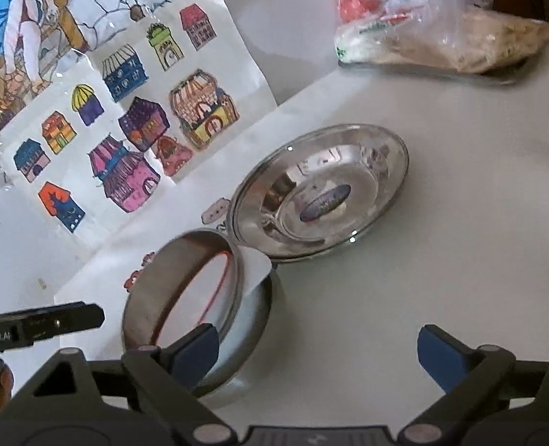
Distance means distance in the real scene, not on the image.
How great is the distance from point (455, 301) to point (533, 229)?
0.078 m

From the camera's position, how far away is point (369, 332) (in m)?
0.218

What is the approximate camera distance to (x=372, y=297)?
235 mm

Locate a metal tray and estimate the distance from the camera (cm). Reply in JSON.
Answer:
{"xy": [440, 68], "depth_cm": 37.3}

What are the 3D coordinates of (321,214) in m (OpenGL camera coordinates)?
(0.040, 0.008, -0.307)

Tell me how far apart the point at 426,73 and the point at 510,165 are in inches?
8.10

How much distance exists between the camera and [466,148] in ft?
0.926

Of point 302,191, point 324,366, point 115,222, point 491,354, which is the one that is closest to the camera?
point 491,354

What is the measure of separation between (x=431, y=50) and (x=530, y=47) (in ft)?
0.410

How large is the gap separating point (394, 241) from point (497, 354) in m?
0.184

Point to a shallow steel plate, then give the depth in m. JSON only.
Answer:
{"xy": [319, 191], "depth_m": 0.327}

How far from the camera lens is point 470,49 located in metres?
0.326

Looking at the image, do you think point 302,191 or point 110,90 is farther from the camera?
point 110,90

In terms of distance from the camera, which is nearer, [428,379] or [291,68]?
[428,379]

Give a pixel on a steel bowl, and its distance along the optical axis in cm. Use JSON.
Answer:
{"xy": [183, 293], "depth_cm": 26.1}

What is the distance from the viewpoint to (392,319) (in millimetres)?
215

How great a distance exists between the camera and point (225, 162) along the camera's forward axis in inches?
19.09

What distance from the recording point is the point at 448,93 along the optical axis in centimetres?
35.1

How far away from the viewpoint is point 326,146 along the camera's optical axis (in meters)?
0.346

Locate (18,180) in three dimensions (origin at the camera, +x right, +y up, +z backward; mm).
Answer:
(-359, 63, -406)
